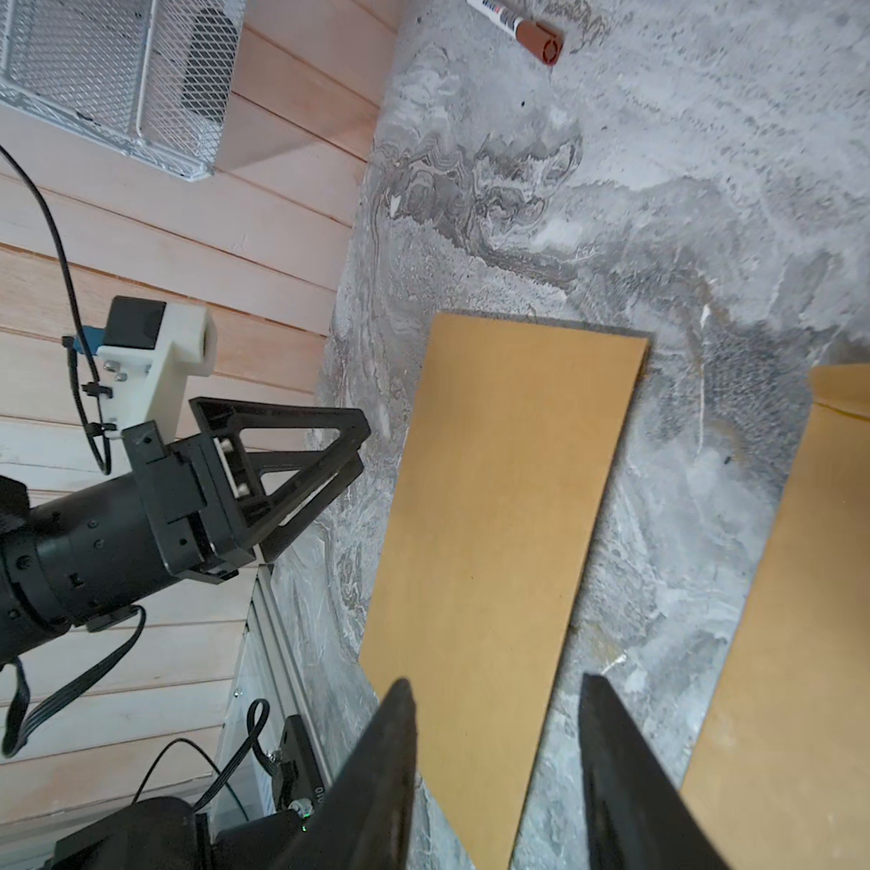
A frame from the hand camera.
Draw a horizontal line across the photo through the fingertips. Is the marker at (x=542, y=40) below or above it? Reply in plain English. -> In the photo, the marker at (x=542, y=40) is above the fingertips.
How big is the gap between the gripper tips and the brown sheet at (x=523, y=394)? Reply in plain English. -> The distance from the fingertips to the brown sheet at (x=523, y=394) is 16.3cm.
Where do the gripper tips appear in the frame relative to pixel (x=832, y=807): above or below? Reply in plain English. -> In the frame, the gripper tips are above pixel (x=832, y=807).
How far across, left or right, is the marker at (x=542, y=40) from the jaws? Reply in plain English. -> Taken left-right from the claw, the marker at (x=542, y=40) is located 1.9cm to the right.
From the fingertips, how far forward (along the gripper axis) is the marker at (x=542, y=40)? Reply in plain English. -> To be level with the marker at (x=542, y=40), the gripper must still advance 26.2cm.
